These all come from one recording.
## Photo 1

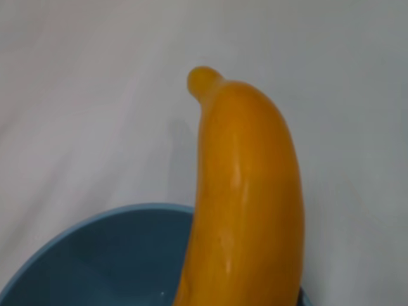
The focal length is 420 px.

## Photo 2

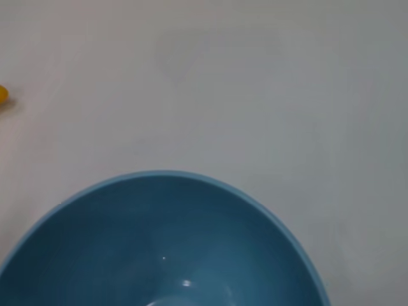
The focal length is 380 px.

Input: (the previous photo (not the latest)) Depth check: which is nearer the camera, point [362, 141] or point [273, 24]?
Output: Point [362, 141]
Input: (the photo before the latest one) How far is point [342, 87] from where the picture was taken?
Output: 26.2 cm
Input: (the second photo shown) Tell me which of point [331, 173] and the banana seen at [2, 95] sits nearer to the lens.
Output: Point [331, 173]
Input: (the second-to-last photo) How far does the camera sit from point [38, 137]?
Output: 31.6 cm
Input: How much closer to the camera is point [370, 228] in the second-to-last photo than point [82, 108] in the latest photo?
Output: 7.2 cm
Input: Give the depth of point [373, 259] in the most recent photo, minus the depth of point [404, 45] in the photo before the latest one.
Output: -4.6 cm
